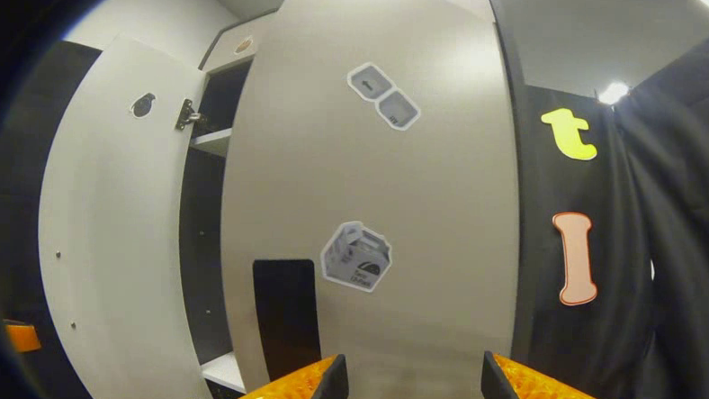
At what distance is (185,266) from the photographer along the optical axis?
17.08 inches

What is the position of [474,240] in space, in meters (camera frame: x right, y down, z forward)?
(0.107, 0.041, 0.236)

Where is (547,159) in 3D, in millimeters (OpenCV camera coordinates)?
(620, -173, 778)

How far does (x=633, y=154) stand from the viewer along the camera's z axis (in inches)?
26.55

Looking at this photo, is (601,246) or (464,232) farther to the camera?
(601,246)

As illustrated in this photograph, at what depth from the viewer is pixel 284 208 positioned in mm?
279

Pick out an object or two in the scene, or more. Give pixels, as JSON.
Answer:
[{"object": "black handle", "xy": [284, 317]}]

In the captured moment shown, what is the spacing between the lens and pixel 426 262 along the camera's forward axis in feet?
0.79

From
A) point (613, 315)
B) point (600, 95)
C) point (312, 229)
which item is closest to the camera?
point (312, 229)

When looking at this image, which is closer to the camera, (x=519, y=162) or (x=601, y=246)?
(x=519, y=162)

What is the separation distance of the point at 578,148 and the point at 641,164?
0.27 metres

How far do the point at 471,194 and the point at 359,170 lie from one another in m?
0.11

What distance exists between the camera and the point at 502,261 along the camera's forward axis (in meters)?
0.23

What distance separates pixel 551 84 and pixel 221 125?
135.2 centimetres

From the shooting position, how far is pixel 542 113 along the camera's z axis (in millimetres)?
876

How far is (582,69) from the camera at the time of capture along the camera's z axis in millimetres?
981

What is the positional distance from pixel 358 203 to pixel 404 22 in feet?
0.90

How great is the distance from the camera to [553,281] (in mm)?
617
